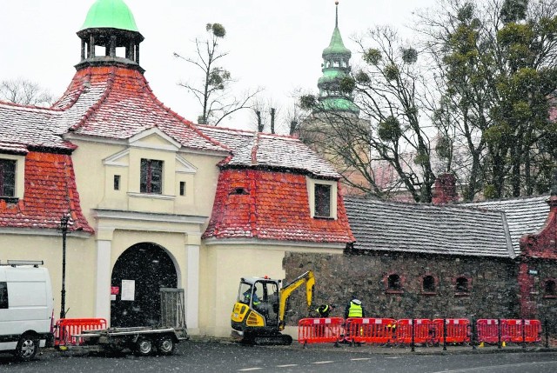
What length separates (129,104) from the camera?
3566cm

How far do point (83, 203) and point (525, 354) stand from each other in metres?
14.9

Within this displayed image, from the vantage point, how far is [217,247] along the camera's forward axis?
3519 centimetres

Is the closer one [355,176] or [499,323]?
[499,323]

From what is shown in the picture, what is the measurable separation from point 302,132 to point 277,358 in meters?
37.2

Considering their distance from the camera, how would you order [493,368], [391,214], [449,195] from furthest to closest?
[449,195] > [391,214] > [493,368]

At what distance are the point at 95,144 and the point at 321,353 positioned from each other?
10328 millimetres

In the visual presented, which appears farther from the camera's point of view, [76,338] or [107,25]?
[107,25]

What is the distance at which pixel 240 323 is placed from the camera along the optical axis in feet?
107

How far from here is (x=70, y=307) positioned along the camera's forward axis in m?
32.1

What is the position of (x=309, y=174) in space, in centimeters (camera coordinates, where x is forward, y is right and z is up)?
(3700, 113, 44)

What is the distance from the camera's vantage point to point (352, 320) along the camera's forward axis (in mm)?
32531

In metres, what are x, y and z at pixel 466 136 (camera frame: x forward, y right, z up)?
(56.56, 10.47, 2.77)

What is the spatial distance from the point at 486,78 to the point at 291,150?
19.3 metres

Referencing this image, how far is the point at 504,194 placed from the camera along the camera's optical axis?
185ft

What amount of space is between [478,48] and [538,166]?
721cm

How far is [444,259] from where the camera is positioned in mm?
39969

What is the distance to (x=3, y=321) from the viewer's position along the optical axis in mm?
25234

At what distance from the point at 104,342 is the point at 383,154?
3265 centimetres

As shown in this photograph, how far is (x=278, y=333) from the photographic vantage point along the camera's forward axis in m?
33.2

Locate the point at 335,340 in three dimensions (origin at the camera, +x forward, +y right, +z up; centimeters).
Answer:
(3238, 182, -492)

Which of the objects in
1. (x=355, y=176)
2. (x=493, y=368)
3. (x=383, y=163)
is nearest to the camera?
(x=493, y=368)
